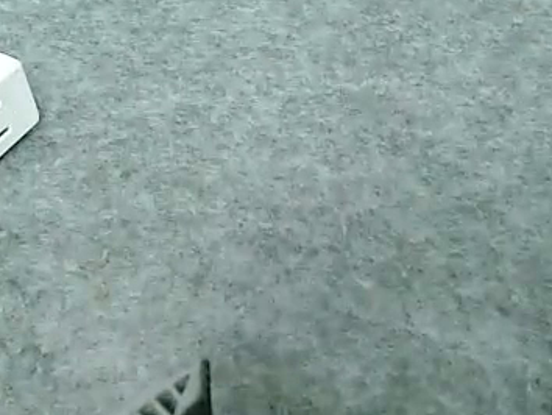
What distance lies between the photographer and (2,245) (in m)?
0.249

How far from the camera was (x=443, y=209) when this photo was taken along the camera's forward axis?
287 millimetres

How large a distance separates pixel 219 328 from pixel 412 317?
70 mm

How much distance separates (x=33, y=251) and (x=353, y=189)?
12.5 cm

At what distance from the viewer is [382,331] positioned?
0.245 m

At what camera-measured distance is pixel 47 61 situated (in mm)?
312

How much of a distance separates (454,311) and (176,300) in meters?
0.101

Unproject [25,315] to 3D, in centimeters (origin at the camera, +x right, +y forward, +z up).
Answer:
(-8.3, 23.2, -3.6)

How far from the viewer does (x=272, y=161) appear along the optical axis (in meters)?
0.292

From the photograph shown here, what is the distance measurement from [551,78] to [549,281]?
0.409 ft

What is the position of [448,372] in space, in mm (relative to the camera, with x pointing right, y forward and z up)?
(59, 238, -57)

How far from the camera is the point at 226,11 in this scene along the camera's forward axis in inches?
13.86

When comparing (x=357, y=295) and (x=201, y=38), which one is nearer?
(x=357, y=295)

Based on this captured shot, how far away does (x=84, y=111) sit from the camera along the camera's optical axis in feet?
0.973

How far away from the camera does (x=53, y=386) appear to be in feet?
0.710

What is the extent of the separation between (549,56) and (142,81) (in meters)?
0.203

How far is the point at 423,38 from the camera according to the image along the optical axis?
0.359 meters

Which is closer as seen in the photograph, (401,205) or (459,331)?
(459,331)

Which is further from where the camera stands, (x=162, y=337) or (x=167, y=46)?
(x=167, y=46)

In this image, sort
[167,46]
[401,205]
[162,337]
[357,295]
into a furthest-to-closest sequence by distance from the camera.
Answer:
[167,46] → [401,205] → [357,295] → [162,337]

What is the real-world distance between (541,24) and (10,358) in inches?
12.18

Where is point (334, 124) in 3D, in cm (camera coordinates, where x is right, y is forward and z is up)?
(2.6, 31.1, 3.6)

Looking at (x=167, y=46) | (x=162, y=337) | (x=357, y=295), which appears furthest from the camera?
(x=167, y=46)
